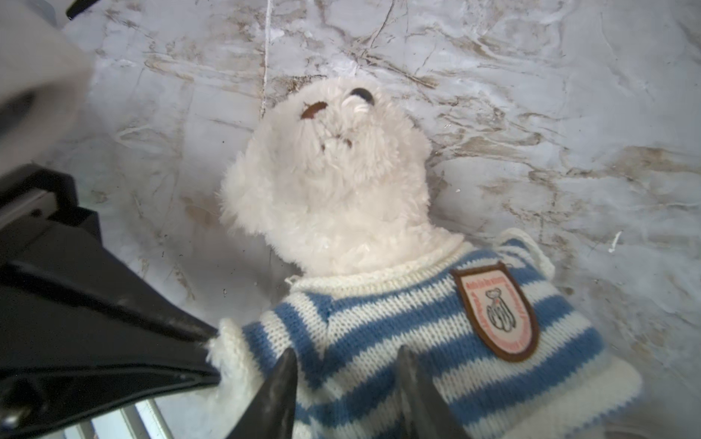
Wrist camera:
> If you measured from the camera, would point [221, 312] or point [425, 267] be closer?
Point [425, 267] is in front.
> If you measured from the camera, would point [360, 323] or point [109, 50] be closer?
Point [360, 323] is in front.
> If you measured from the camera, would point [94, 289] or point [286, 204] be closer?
Point [94, 289] is in front.
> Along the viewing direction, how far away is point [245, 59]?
It's 27.4 centimeters away.
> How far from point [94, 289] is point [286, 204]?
Straight line: 7.9 centimeters.
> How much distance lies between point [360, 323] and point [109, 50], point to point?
Estimated: 43.1 centimeters.
